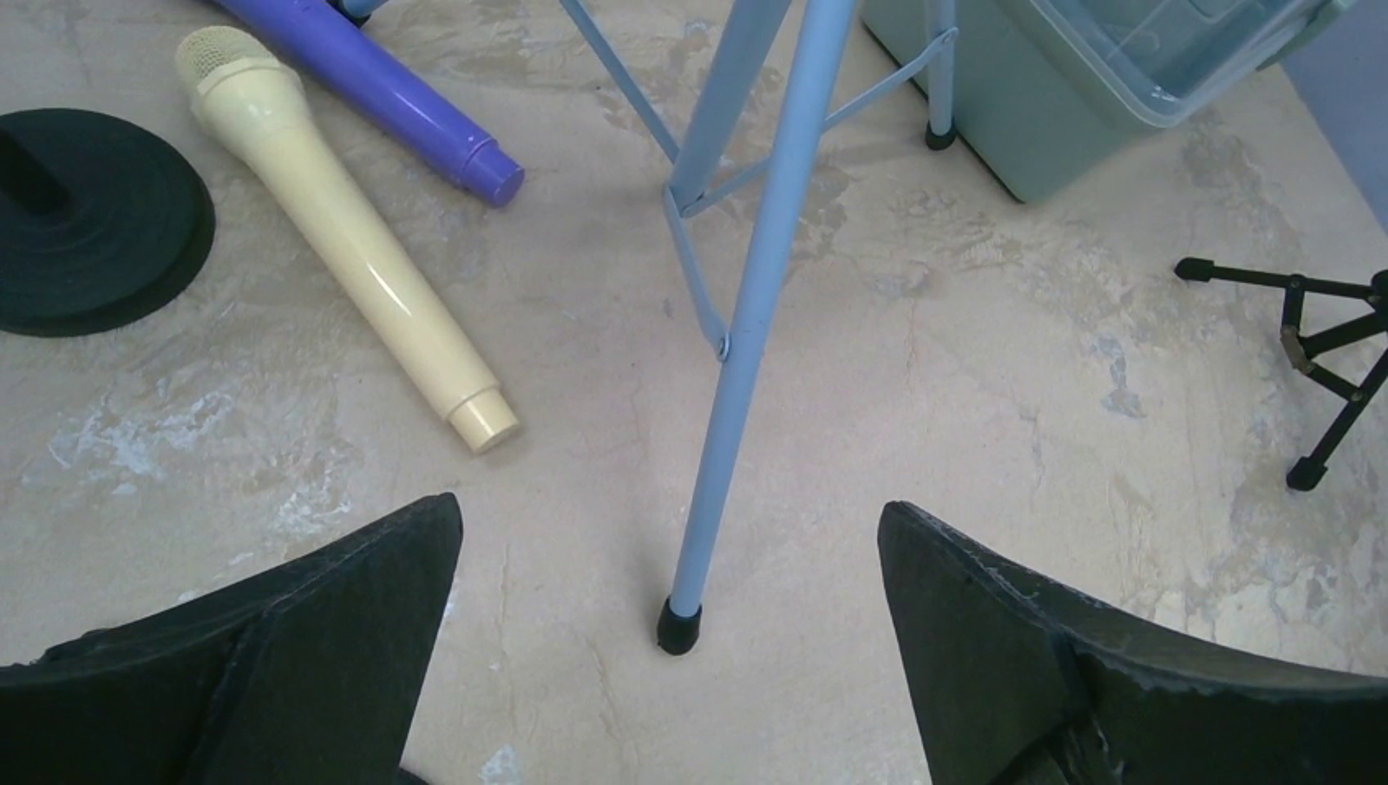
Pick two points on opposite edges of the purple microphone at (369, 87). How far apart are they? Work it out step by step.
True span ≈ 3.2 cm
Opposite edges: (355, 107), (392, 57)
Span in pixels = √((392 - 355)² + (107 - 57)²) = 62 px
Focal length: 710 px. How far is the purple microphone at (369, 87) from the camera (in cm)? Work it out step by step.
Distance = focal length · true span / span in pixels = 710 · 3.2 / 62 = 36.6 cm
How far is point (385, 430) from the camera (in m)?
0.328
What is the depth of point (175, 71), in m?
0.357
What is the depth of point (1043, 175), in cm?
44.8
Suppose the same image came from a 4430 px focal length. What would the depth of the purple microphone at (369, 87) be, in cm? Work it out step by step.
Distance = focal length · true span / span in pixels = 4430 · 3.2 / 62 = 228.6 cm
